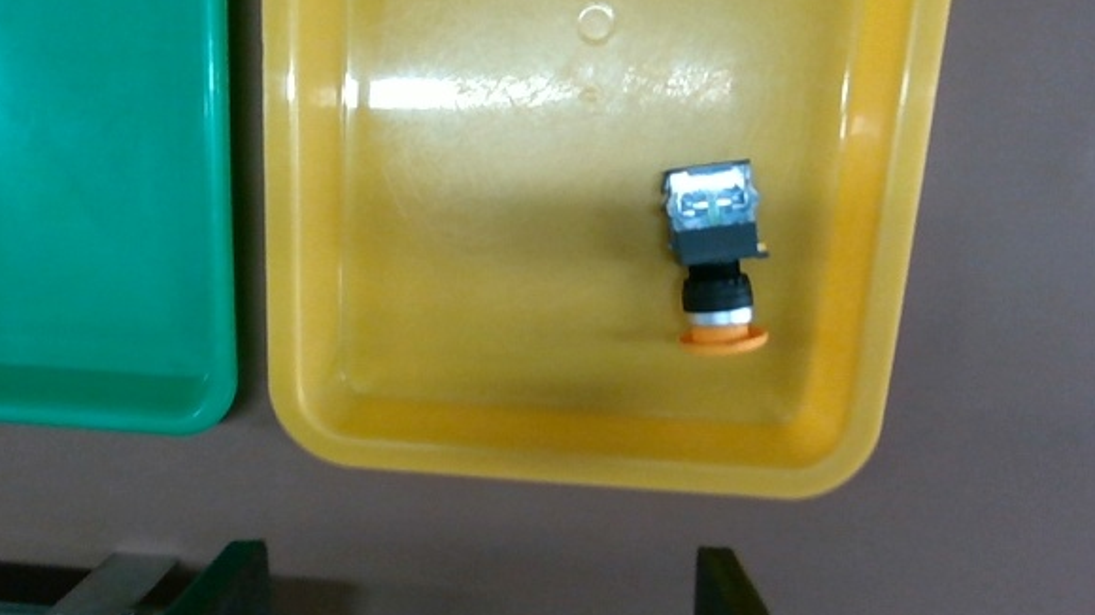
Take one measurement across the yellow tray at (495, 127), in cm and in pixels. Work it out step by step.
Physical size ≈ 26.5 cm
Opposite edges: (265, 170), (922, 170)
Apparent size = 922 - 265 = 657 px
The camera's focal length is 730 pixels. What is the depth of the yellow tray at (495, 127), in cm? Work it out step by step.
Depth = focal length × physical size / apparent size = 730 × 26.5 / 657 = 29.4 cm
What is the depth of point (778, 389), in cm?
33.5
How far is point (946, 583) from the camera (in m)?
0.352
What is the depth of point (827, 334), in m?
0.323
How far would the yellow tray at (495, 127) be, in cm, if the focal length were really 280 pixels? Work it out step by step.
Depth = focal length × physical size / apparent size = 280 × 26.5 / 657 = 11.3 cm
